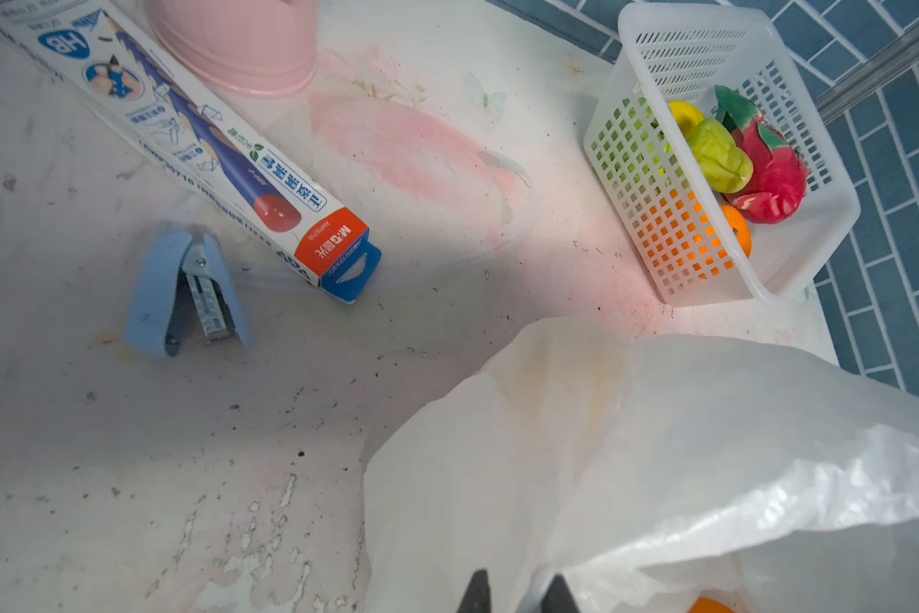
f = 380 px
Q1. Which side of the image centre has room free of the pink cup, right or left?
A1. right

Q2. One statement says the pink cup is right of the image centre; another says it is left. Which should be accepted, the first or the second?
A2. the second

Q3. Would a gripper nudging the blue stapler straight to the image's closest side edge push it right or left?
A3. left

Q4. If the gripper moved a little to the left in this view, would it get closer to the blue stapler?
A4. yes

